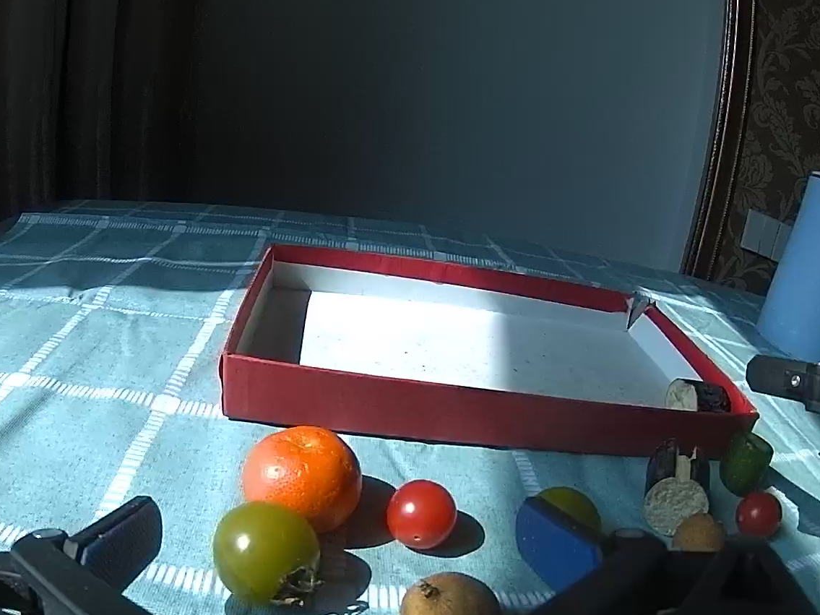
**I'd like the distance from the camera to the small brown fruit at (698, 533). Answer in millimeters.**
184

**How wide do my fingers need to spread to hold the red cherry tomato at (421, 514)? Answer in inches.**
1.0

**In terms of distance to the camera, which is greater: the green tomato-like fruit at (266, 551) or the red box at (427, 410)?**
red box

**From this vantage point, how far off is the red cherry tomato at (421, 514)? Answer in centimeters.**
18.9

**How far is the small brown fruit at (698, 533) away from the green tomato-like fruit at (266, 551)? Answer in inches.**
7.0

